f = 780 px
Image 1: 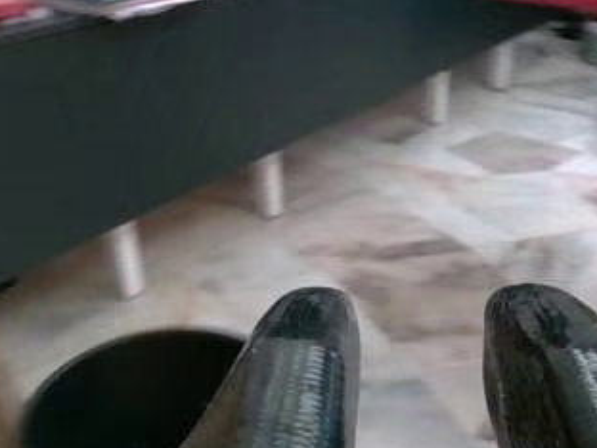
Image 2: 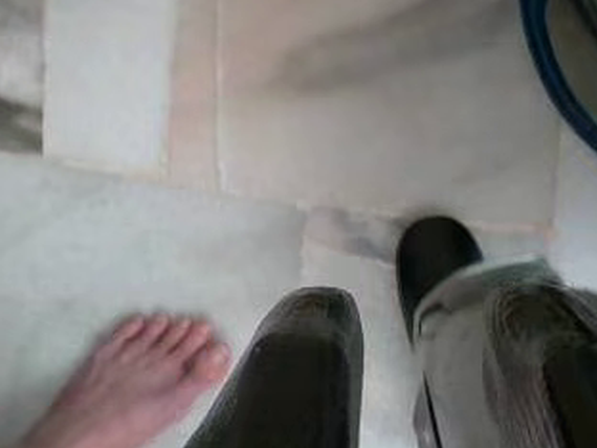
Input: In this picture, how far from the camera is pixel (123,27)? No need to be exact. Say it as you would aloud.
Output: Twenty-seven inches
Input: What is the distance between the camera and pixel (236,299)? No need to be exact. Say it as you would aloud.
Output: Twenty-six inches
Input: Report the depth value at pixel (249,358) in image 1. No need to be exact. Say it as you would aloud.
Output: Three inches
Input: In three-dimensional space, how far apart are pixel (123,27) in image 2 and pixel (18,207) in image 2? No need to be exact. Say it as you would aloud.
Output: Seven inches
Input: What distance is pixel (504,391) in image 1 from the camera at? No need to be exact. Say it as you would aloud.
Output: Three inches
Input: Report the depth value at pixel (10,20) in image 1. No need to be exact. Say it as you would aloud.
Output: Forty-four inches
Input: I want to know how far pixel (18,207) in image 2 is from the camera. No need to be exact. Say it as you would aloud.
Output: Twenty-eight inches
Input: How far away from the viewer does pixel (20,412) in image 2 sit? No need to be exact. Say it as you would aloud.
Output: Twenty-seven inches
